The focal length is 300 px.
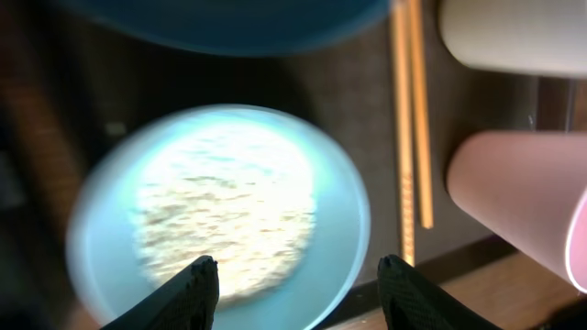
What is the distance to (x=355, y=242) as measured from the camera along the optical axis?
16.3 cm

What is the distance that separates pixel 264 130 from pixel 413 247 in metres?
0.137

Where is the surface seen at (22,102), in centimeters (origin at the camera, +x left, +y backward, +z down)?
(12.0, -12.9, -2.8)

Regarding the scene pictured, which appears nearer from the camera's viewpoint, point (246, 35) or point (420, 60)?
point (246, 35)

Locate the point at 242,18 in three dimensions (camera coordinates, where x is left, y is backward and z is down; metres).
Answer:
(0.023, -0.129, -0.064)

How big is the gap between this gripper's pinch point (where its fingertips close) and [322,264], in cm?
8.4

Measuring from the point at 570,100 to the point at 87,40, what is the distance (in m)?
0.297

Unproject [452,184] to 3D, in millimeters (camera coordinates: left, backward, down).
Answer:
(-105, -198, 13)

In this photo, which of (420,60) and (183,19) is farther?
(420,60)

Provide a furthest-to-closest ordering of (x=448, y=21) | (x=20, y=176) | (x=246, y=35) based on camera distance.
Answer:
(x=448, y=21) → (x=20, y=176) → (x=246, y=35)

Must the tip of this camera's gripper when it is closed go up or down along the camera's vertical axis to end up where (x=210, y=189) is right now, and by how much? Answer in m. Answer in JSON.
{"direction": "up", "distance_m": 0.021}

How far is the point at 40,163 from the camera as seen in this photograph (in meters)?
0.137

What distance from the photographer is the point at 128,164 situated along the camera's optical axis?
0.144 meters

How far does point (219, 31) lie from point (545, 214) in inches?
6.32

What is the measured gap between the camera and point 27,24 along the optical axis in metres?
0.124

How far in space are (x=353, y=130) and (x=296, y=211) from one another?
5.8 centimetres

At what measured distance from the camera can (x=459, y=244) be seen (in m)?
0.225

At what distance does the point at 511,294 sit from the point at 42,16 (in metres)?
0.372

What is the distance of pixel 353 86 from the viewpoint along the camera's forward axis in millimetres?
169

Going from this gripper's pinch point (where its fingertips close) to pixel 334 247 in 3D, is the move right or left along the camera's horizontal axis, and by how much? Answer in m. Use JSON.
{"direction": "right", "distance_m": 0.023}

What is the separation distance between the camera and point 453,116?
0.193 m

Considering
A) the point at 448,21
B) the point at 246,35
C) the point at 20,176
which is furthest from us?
the point at 448,21

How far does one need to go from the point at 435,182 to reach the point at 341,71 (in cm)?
10.2

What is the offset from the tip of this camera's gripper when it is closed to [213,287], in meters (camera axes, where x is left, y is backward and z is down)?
(0.024, 0.005, 0.003)

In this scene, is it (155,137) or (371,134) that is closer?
(155,137)

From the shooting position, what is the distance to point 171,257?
161 millimetres

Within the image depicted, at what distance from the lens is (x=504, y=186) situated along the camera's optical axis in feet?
0.509
